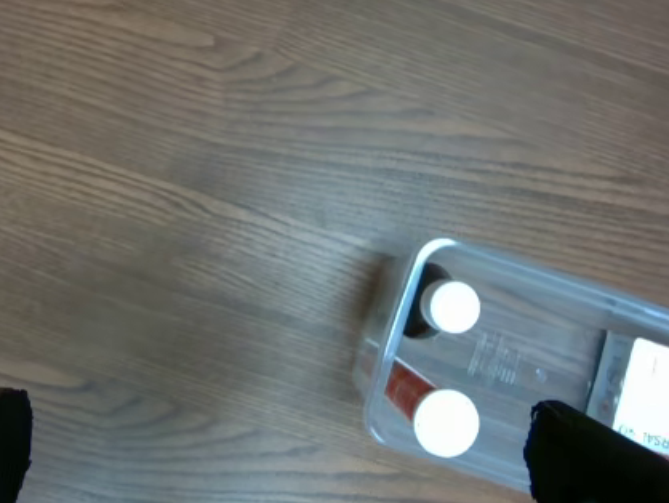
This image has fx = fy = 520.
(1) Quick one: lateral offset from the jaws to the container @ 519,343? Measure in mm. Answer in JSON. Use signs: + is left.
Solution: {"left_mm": -195}
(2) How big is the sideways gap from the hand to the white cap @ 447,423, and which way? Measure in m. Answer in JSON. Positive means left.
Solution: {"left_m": -0.088}
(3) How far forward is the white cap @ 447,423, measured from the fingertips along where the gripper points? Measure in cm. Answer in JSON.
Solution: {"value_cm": 12.6}
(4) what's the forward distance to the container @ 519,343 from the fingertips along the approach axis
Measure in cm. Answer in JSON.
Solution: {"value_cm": 26.6}
